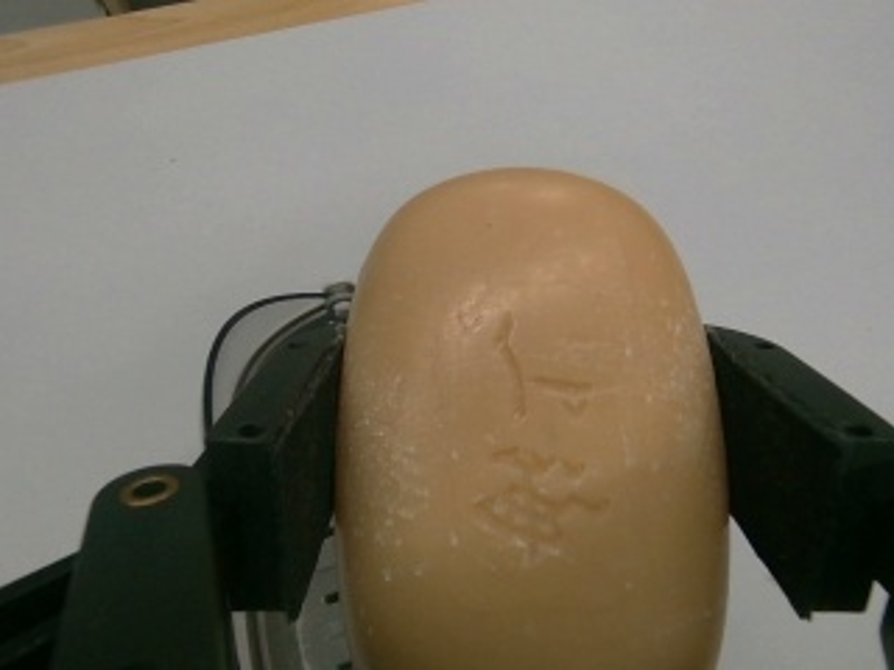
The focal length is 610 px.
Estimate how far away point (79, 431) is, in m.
0.199
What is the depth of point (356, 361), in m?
0.086
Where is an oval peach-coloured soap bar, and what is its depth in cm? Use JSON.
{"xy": [529, 478], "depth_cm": 7.3}
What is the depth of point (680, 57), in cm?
31.3
